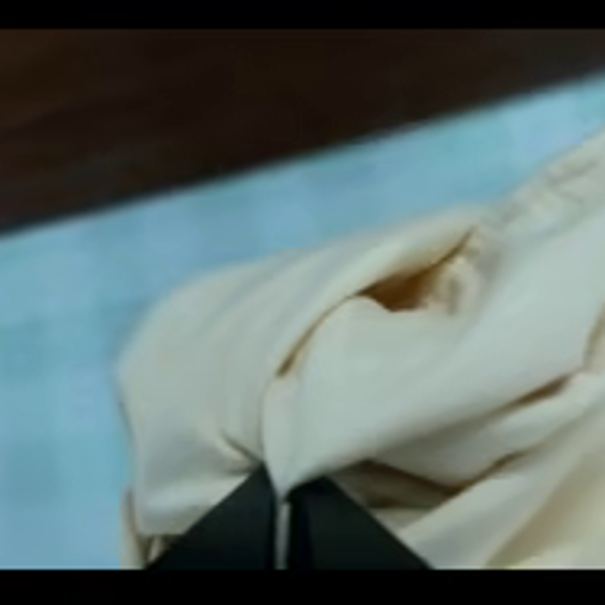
Question: depth of pixel (x=165, y=159)
Answer: roughly 49 centimeters

Question: What is the direct line distance between pixel (x=249, y=168) and pixel (x=49, y=432)?
Answer: roughly 21 centimeters

Question: Pixel (x=88, y=214) — depth?
Answer: roughly 49 centimeters

Question: Compute the depth of pixel (x=526, y=133) in camera coordinates.
Answer: roughly 44 centimeters

Question: 80 centimeters: is pixel (x=49, y=432) farther than that from the camera? Answer yes or no.
Answer: no

Question: What depth would a depth sensor at the camera report for pixel (x=33, y=400)?
Answer: roughly 47 centimeters

